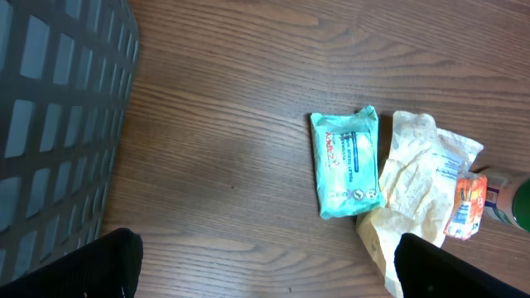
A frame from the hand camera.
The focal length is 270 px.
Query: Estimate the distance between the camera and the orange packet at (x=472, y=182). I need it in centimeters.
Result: 30.7 cm
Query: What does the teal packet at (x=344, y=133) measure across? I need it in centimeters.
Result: 7.0 cm
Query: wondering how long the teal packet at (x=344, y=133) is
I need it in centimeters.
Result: 11.8 cm
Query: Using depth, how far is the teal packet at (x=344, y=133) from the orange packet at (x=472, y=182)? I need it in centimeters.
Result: 15.8 cm
